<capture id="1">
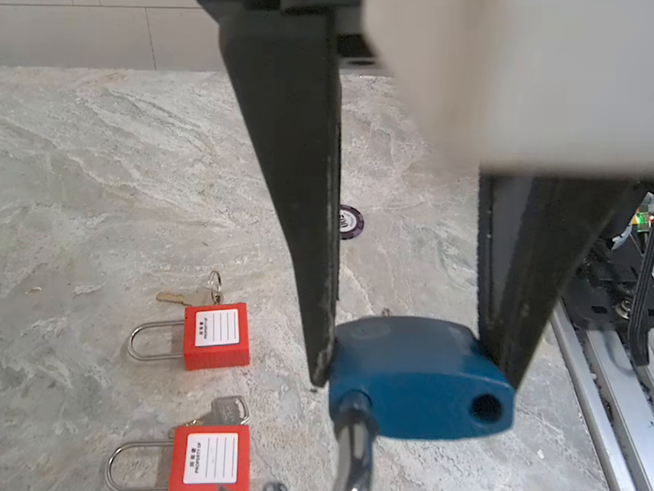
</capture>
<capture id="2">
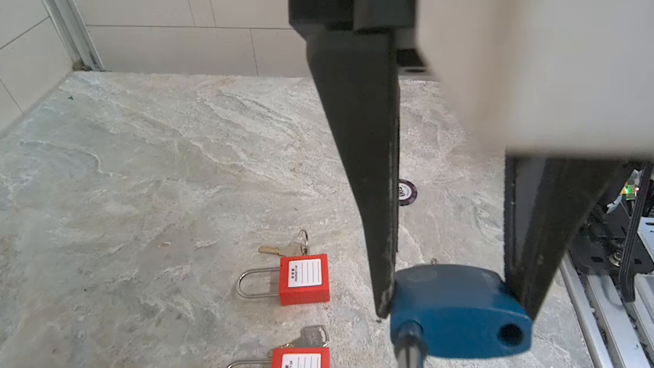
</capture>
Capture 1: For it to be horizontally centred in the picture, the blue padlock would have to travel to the left.
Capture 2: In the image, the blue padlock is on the right.
